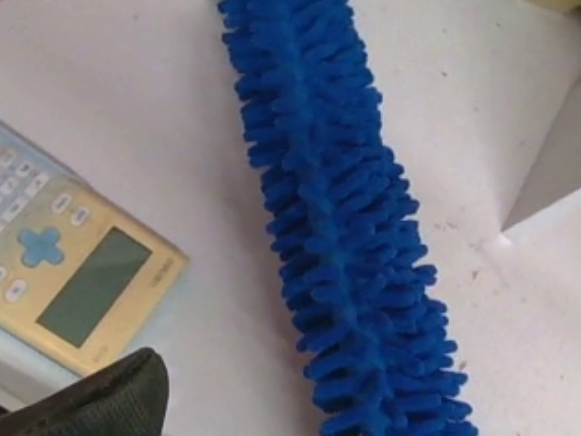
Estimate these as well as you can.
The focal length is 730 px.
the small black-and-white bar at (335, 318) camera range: not in the image
